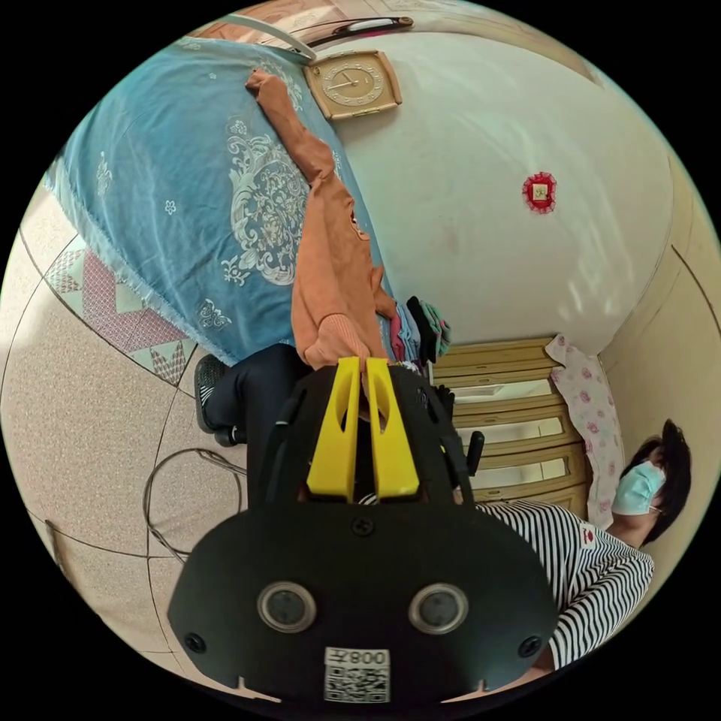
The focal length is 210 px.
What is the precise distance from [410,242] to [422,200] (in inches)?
15.79

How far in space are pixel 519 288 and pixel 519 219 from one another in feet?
2.718

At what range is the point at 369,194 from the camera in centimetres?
129.4

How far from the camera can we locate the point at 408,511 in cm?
5.2

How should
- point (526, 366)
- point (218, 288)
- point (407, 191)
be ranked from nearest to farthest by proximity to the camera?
point (218, 288), point (407, 191), point (526, 366)

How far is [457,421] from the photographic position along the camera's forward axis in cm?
239.8

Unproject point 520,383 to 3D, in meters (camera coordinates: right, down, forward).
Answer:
(2.027, 0.214, 2.257)

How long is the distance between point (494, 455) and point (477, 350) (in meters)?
1.404

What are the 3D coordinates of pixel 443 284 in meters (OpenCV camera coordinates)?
(0.824, -0.844, 1.976)

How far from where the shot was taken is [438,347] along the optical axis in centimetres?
182.5

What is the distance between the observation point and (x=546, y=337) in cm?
236.5

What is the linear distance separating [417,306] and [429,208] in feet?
2.827

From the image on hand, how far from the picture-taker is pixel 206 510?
2.621ft

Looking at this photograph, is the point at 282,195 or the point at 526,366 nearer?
the point at 282,195

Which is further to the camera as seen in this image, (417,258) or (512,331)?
(512,331)

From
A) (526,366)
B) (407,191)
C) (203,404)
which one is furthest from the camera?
(526,366)

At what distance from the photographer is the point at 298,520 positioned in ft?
0.161

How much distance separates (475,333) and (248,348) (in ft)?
8.992

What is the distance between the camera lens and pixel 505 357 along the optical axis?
246.0 cm

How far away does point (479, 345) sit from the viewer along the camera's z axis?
2.693 m

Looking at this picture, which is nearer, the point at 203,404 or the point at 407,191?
the point at 203,404

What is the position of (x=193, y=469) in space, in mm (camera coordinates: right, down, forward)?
(-877, 532, 796)

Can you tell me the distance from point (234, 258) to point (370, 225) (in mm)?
1429
